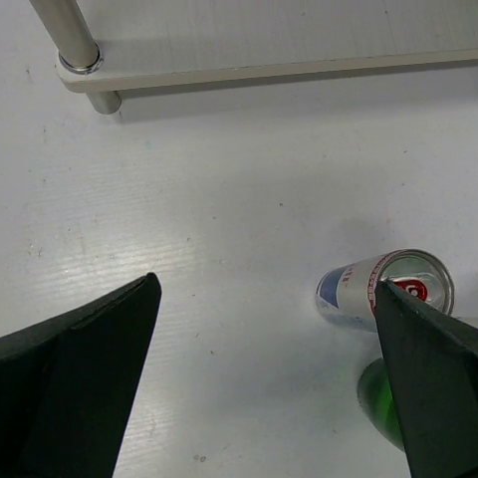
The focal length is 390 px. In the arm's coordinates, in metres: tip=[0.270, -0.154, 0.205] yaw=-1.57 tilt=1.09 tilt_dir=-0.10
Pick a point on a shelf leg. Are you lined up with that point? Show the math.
Shelf leg: at (62, 19)
Going straight down, the gripper lands at: (232, 304)
Error right in the picture ≈ -0.117 m
Error up in the picture ≈ 0.165 m
Picture right, in the arm's axes = (cos(yaw), sin(yaw)) = (cos(-1.57), sin(-1.57)) = (0.001, -1.000)
Picture up, in the arm's axes = (-sin(yaw), cos(yaw)) = (1.000, 0.001)
Move = error right · picture right + error up · picture up = -0.117 · (0.001, -1.000) + 0.165 · (1.000, 0.001) = (0.165, 0.117) m
Goal = tip + move = (0.270, -0.154) + (0.165, 0.117) = (0.435, -0.037) m
Distance to move = √(0.165² + 0.117²) = 0.202 m
Lined up (within 0.02 m)? 0.202 ≥ 0.02, so no
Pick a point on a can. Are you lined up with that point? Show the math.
Can: at (346, 291)
Going straight down, the gripper lands at: (232, 304)
Error right in the picture ≈ 0.070 m
Error up in the picture ≈ 0.008 m
Picture right, in the arm's axes = (cos(yaw), sin(yaw)) = (cos(-1.57), sin(-1.57)) = (0.001, -1.000)
Picture up, in the arm's axes = (-sin(yaw), cos(yaw)) = (1.000, 0.001)
Move = error right · picture right + error up · picture up = 0.070 · (0.001, -1.000) + 0.008 · (1.000, 0.001) = (0.008, -0.070) m
Goal = tip + move = (0.270, -0.154) + (0.008, -0.070) = (0.278, -0.224) m
Distance to move = √(0.008² + (-0.070)²) = 0.070 m
Lined up (within 0.02 m)? 0.070 ≥ 0.02, so no
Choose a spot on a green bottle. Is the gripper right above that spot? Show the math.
Green bottle: at (374, 395)
Going straight down, the gripper lands at: (232, 304)
Error right in the picture ≈ 0.111 m
Error up in the picture ≈ -0.070 m
Picture right, in the arm's axes = (cos(yaw), sin(yaw)) = (cos(-1.57), sin(-1.57)) = (0.001, -1.000)
Picture up, in the arm's axes = (-sin(yaw), cos(yaw)) = (1.000, 0.001)
Move = error right · picture right + error up · picture up = 0.111 · (0.001, -1.000) + (-0.070) · (1.000, 0.001) = (-0.070, -0.111) m
Goal = tip + move = (0.270, -0.154) + (-0.070, -0.111) = (0.200, -0.265) m
Distance to move = √((-0.070)² + (-0.111)²) = 0.131 m
Lined up (within 0.02 m)? 0.131 ≥ 0.02, so no
